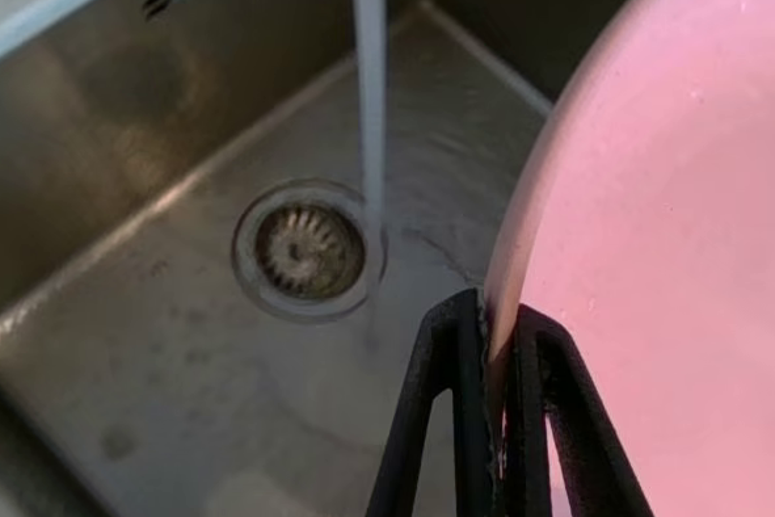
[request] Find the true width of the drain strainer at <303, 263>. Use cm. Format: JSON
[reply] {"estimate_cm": 10.5}
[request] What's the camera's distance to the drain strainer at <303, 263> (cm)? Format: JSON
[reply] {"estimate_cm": 66.4}
